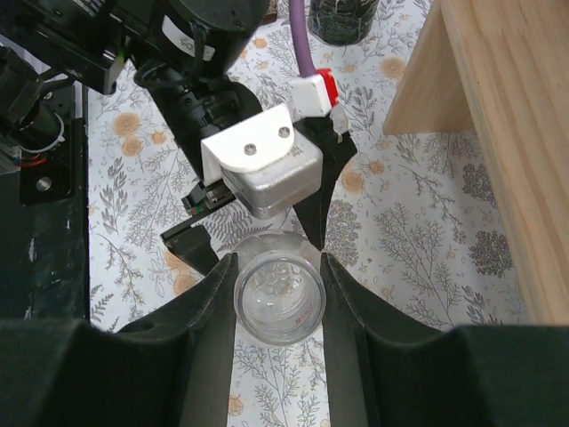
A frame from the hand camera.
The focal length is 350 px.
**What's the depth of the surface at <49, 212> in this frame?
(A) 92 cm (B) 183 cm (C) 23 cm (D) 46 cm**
D

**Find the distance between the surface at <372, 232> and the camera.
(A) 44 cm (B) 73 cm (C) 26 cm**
A

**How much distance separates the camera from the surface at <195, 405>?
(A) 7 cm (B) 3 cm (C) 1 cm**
A

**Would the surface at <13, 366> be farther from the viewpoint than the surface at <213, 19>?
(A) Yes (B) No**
B

